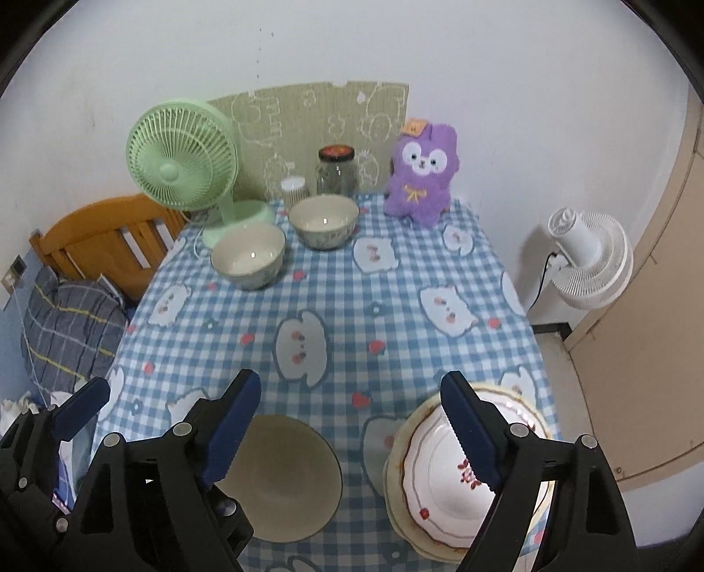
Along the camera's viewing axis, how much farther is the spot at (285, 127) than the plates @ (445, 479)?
From the viewpoint, the spot at (285, 127) is farther than the plates @ (445, 479) by approximately 250 mm.
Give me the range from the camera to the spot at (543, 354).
The distance from the camera to the spot at (543, 354) is 1100 mm.
